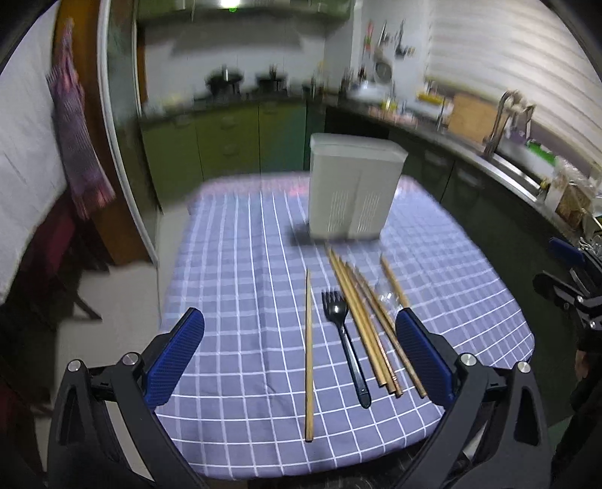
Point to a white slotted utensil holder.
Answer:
(352, 187)

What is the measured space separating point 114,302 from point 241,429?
132.4 centimetres

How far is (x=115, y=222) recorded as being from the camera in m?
1.007

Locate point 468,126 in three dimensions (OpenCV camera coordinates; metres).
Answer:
(1.022, -0.723, 0.971)

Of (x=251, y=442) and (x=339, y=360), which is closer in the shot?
(x=251, y=442)

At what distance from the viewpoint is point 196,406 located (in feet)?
0.617

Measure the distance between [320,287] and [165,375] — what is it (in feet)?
0.880

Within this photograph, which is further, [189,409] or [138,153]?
[138,153]

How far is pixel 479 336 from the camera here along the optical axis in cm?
25.2

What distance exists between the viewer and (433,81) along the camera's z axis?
1.125 metres

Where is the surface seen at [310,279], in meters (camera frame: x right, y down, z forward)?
(0.017, 0.048, 0.335)

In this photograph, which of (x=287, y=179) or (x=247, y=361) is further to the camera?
(x=287, y=179)

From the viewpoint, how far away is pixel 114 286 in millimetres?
1094

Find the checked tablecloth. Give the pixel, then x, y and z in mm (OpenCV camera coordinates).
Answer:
(240, 286), at (-82, 56, 319)

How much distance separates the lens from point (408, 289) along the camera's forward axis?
324 millimetres

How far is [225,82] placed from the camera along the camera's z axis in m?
1.368

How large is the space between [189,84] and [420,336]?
2237 millimetres

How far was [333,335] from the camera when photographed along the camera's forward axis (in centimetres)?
26.9

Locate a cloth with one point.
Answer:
(74, 142)

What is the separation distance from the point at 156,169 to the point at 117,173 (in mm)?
645

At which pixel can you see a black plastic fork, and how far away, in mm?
(347, 338), 264 mm
